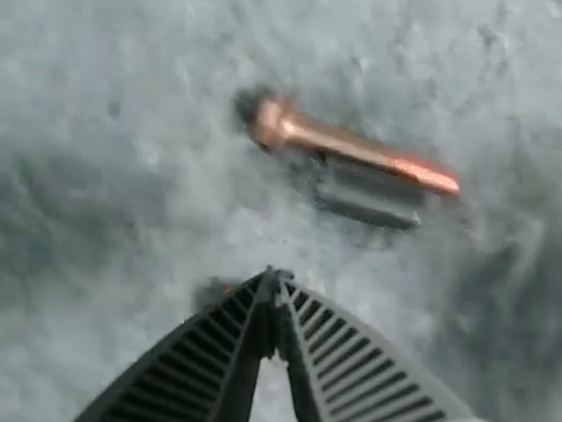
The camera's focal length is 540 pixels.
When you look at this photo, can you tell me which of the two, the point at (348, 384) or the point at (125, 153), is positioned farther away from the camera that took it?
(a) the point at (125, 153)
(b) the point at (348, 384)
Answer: (a)
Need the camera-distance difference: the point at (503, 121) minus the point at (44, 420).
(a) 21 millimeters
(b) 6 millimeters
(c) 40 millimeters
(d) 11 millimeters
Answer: (c)
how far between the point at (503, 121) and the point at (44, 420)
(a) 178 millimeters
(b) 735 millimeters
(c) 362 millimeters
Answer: (a)
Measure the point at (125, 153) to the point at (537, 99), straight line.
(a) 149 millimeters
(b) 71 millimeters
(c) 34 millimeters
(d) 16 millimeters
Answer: (a)
